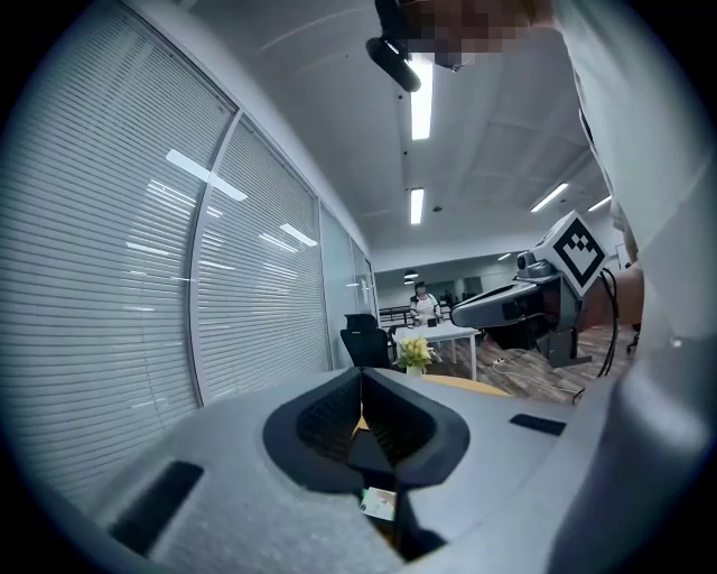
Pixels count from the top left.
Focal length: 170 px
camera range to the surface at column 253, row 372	677 mm.
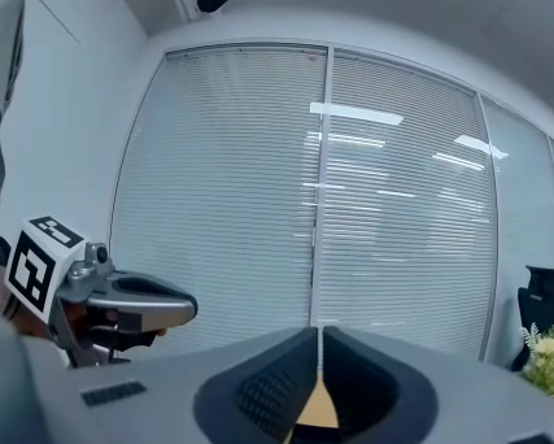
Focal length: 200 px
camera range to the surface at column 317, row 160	882 mm.
